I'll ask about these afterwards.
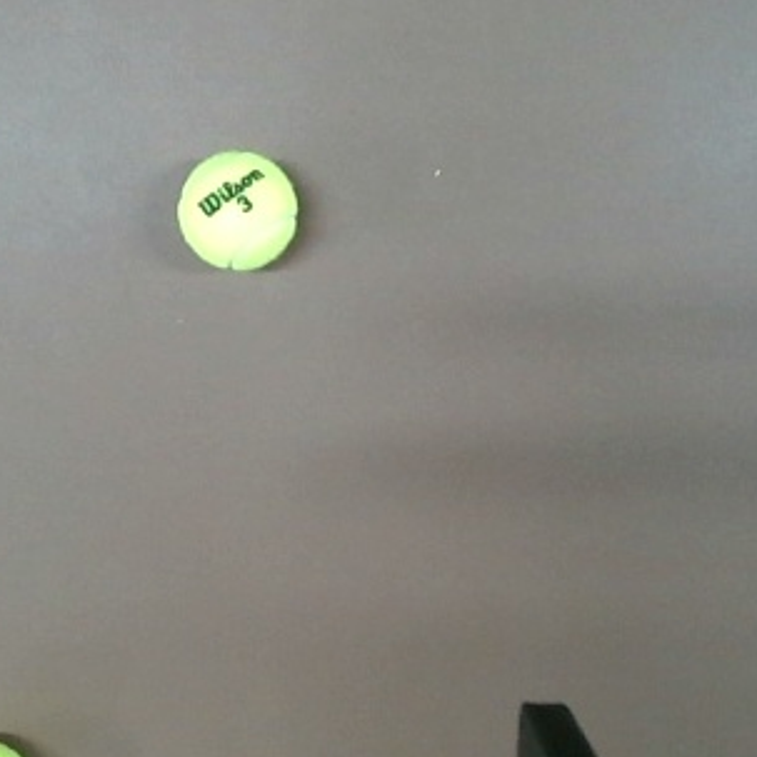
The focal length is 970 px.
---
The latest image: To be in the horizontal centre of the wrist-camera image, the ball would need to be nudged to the right.
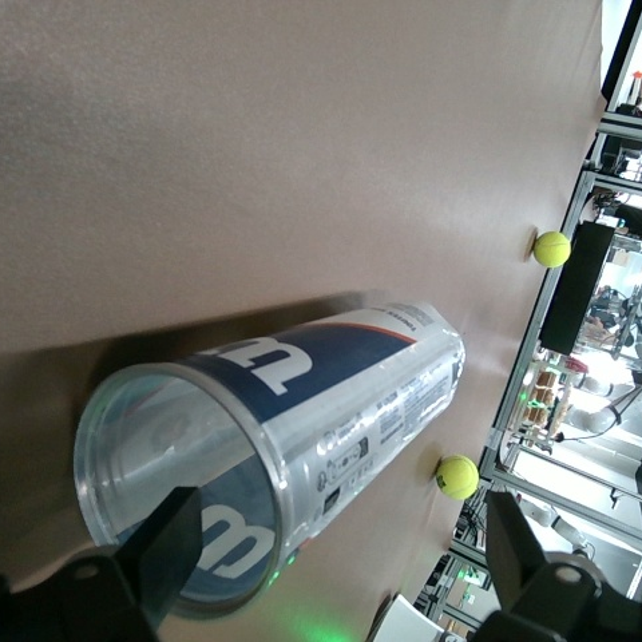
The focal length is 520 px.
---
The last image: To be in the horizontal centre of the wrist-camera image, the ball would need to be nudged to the left.
